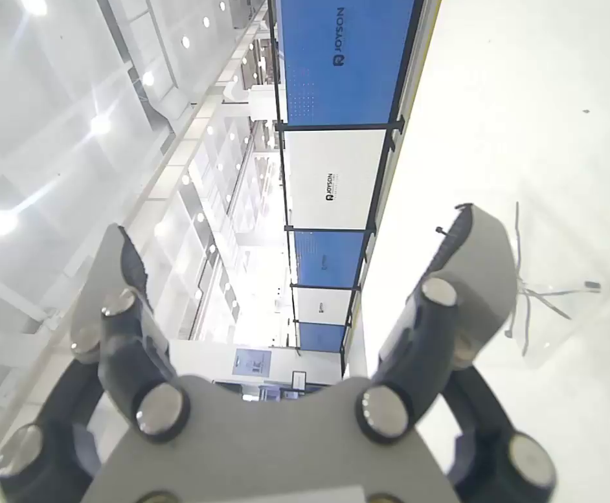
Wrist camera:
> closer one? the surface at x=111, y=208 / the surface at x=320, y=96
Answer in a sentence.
Comparing how far the surface at x=111, y=208 and the surface at x=320, y=96 are from the camera, the nearer is the surface at x=320, y=96.
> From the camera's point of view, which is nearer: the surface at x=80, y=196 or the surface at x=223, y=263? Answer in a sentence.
The surface at x=80, y=196 and the surface at x=223, y=263 differ in depth, and the closer of them is the surface at x=80, y=196.
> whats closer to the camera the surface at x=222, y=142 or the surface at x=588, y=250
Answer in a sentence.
Between the surface at x=222, y=142 and the surface at x=588, y=250, the lens is nearest to the surface at x=588, y=250.
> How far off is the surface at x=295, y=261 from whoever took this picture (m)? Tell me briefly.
The surface at x=295, y=261 sits 3.34 meters from the camera.
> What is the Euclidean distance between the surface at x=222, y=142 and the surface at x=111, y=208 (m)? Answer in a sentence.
The Euclidean distance from the surface at x=222, y=142 to the surface at x=111, y=208 measures 2.00 meters.
